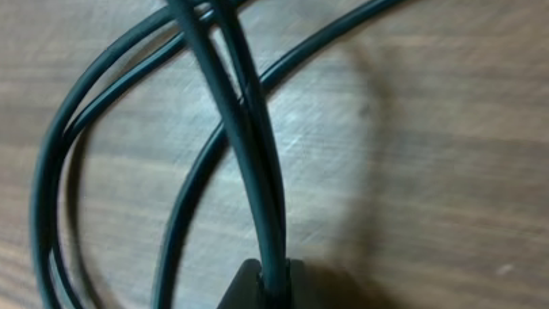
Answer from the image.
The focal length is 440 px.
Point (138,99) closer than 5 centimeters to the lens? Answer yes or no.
No

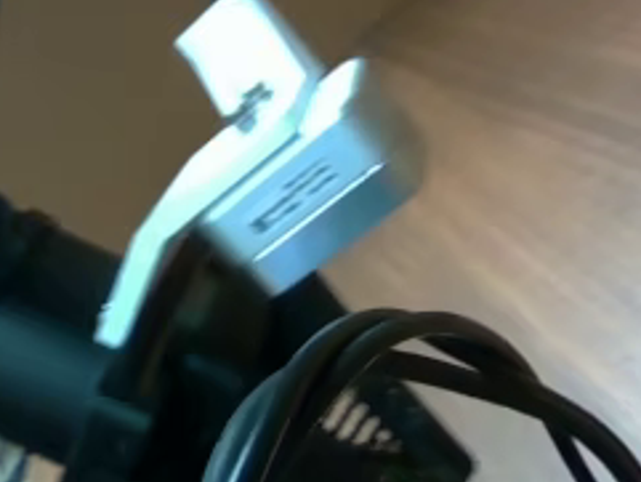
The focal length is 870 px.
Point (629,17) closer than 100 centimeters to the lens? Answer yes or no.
Yes

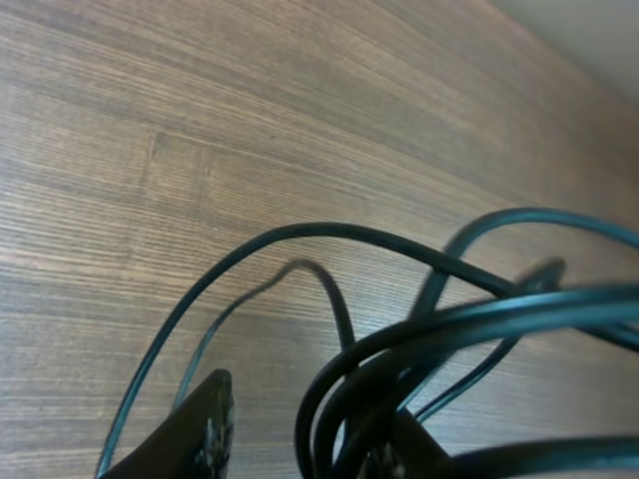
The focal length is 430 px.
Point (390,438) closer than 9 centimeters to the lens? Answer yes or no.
Yes

